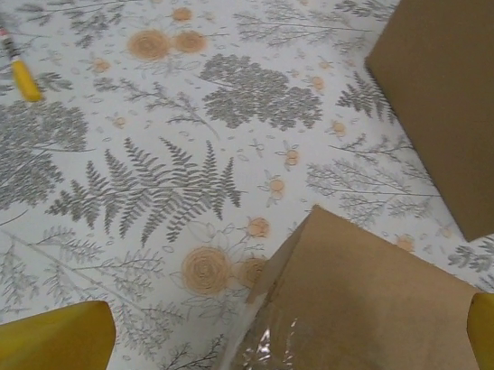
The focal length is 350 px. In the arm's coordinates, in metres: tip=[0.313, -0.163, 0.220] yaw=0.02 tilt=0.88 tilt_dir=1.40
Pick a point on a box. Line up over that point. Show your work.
Box: at (468, 60)
Going straight down, the gripper lands at: (231, 332)
Offset right in the picture ≈ 0.170 m
Offset up in the picture ≈ 0.196 m
Picture right, in the arm's axes = (cos(yaw), sin(yaw)) = (cos(0.02), sin(0.02)) = (1.000, 0.020)
Picture up, in the arm's axes = (-sin(yaw), cos(yaw)) = (-0.020, 1.000)
Move = offset right × picture right + offset up × picture up = 0.170 × (1.000, 0.020) + 0.196 × (-0.020, 1.000) = (0.166, 0.199) m
Goal = tip + move = (0.313, -0.163) + (0.166, 0.199) = (0.479, 0.036) m
Length of the move = √(0.166² + 0.199²) = 0.259 m
Already lined up (within 0.02 m)? 0.259 ≥ 0.02, so no
